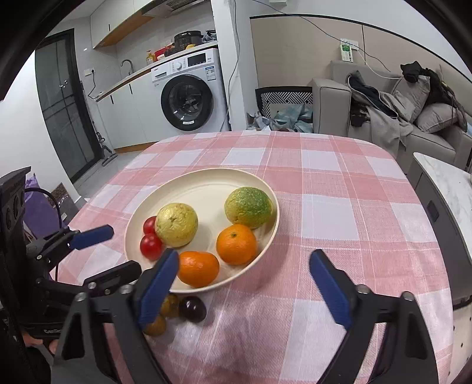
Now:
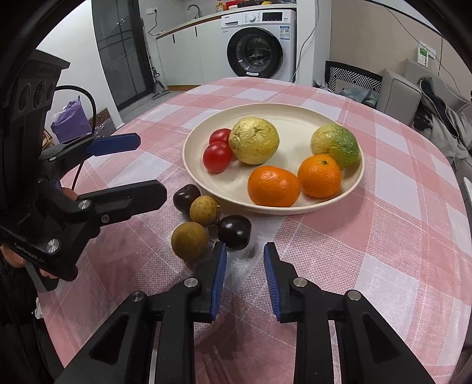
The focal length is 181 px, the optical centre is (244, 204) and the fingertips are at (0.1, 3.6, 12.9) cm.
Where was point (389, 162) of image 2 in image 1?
[318, 191]
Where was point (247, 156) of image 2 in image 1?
[172, 243]
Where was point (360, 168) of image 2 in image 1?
[276, 220]
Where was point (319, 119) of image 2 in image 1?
[237, 175]
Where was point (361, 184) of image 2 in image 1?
[285, 232]
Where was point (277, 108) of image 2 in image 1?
[199, 175]
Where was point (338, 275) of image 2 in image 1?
[271, 326]
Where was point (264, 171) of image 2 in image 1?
[183, 257]
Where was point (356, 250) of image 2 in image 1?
[286, 299]
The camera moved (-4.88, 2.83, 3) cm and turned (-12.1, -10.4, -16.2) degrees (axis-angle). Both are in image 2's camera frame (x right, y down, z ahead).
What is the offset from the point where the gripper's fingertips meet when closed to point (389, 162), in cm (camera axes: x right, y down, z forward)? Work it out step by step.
Same point in image 1: (318, 191)
Lens distortion: too large to triangulate
Depth: about 19.2 cm
Right of the camera: about 20.7 cm
Down from the camera: about -6.0 cm
Offset = (right, down, depth) - fingertips = (20.7, -6.0, 19.2) - (0.1, 3.6, 12.9) = (20.6, -9.6, 6.3) cm
Is that point where the fingertips would close? no
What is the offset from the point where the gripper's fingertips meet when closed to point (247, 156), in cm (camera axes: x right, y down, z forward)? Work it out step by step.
Same point in image 1: (172, 243)
Lens distortion: too large to triangulate
Depth: about 16.4 cm
Right of the camera = (x - centre x) * depth / focal length = (247 - 244) * 16.4 / 181 = 0.3 cm
Down from the camera = (y - centre y) * depth / focal length = (156 - 204) * 16.4 / 181 = -4.3 cm
Offset = (right, down, depth) - fingertips = (0.3, -4.3, 16.4) - (0.1, 3.6, 12.9) = (0.2, -7.9, 3.5) cm
Is that point where the fingertips would close? no
